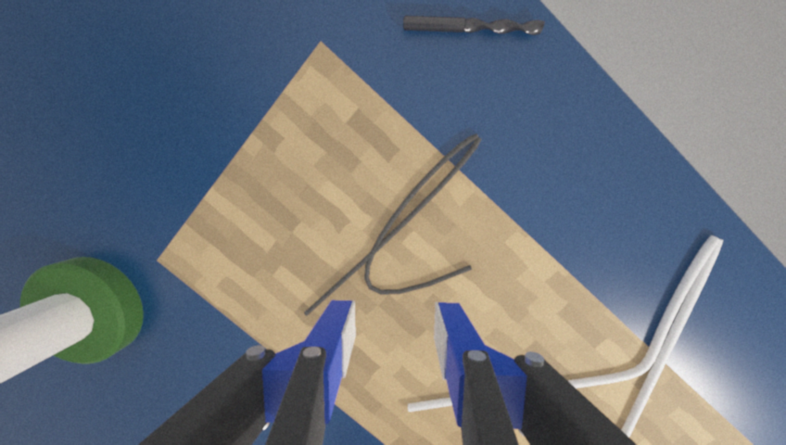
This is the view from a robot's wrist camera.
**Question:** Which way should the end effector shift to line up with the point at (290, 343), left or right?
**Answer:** left

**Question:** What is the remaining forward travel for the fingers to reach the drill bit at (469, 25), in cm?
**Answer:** 11.0

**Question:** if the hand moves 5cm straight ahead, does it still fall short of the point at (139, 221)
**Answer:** Yep

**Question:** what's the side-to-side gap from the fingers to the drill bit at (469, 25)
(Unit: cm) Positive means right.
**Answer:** 4.9

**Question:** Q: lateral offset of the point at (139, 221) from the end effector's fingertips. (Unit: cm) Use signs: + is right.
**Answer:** -21.2

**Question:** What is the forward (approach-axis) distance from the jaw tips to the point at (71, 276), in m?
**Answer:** 0.113

